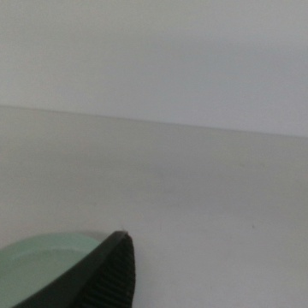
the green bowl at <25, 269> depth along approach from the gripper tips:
27.8cm
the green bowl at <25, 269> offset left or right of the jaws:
22.6cm to the left
